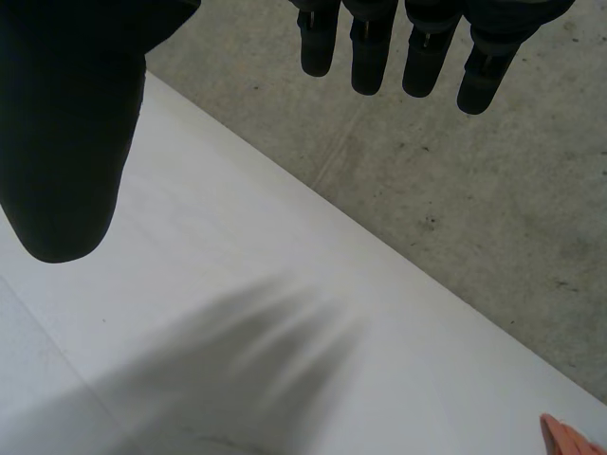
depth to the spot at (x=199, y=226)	0.344 meters
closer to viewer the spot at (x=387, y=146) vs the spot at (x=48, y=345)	the spot at (x=48, y=345)
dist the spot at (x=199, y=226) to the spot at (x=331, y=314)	0.144 meters
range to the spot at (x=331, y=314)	0.333 meters
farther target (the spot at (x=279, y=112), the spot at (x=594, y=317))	the spot at (x=279, y=112)
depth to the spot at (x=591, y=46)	0.502 meters
